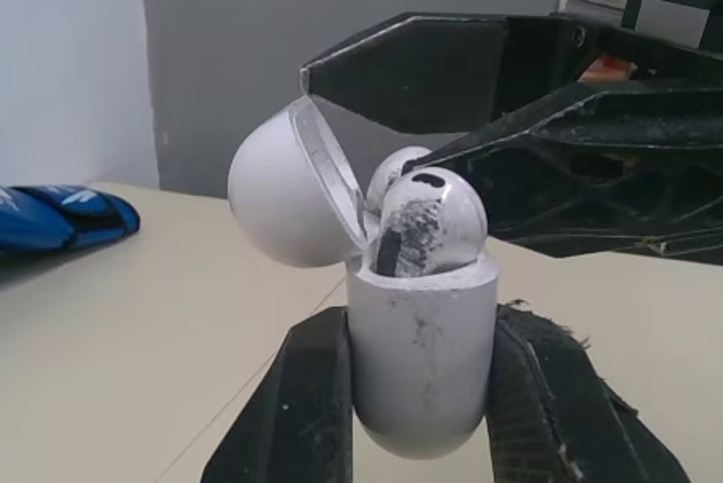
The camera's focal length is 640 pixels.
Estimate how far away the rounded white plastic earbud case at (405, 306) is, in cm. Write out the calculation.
True span ~ 4.9 cm
Opposite edges: (284, 109), (478, 423)
Span in the image = sqrt((478 - 284)**2 + (423 - 109)**2) = 369 px
Depth = focal length * true span / span in the image = 640 * 4.9 / 369 = 8.5 cm
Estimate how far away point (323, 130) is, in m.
0.09
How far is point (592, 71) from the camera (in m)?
0.14
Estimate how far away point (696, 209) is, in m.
0.10
